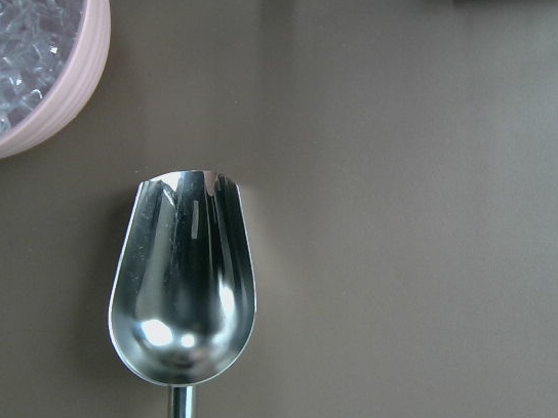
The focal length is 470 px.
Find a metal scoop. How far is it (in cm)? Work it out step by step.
Location: (182, 309)
Endpoints: (110, 308), (249, 335)
Span in pixels = sqrt((249 - 110)**2 + (335 - 308)**2) = 142 px
Physical span ~ 9.4 cm
Depth = focal length * physical span / span in pixels = 470 * 9.4 / 142 = 31.1 cm
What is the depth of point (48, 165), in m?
0.354
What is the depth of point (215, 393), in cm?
35.0
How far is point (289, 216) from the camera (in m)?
0.348
